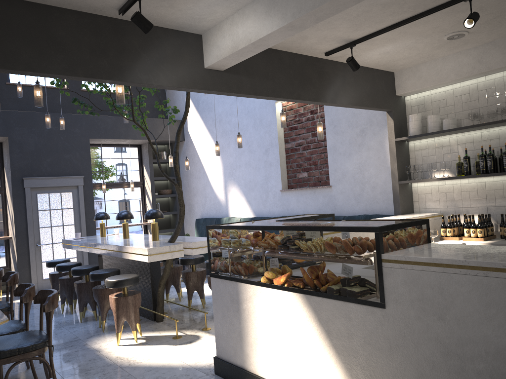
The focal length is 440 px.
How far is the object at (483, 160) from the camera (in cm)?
491.2
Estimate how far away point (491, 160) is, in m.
4.810
